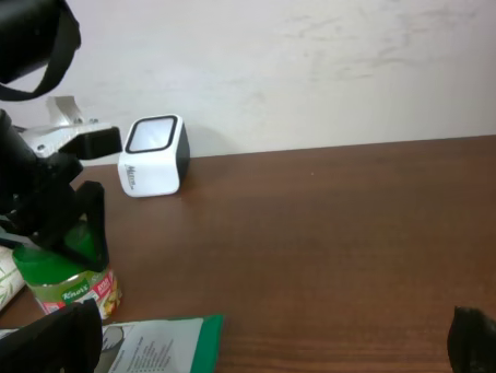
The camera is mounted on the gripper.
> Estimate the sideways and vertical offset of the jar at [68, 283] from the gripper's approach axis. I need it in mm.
163 to the left; 115 down
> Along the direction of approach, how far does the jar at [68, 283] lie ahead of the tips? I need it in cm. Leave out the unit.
16.0
